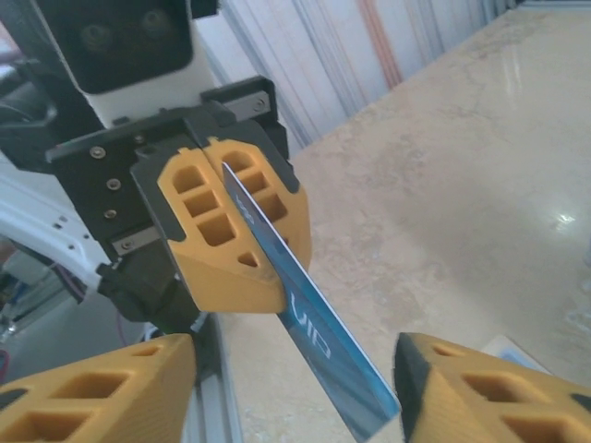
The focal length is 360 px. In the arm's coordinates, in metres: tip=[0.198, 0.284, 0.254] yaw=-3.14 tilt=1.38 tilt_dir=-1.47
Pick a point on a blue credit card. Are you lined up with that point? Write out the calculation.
Blue credit card: at (319, 341)
Where the gripper would land if lowered straight down: (318, 374)
Error right in the image ≈ 0.003 m
Error up in the image ≈ 0.005 m
Image right, in the arm's axes = (cos(yaw), sin(yaw)) = (cos(-3.14), sin(-3.14)) = (-1.000, -0.002)
Image up, in the arm's axes = (-sin(yaw), cos(yaw)) = (0.002, -1.000)
Move = error right * image right + error up * image up = 0.003 * (-1.000, -0.002) + 0.005 * (0.002, -1.000) = (-0.003, -0.005) m
Goal = tip + move = (0.198, 0.284) + (-0.003, -0.005) = (0.195, 0.279) m
Distance to move = sqrt((-0.003)^2 + (-0.005)^2) = 0.006 m
Lined up (within 0.02 m)? 0.006 < 0.02, so yes
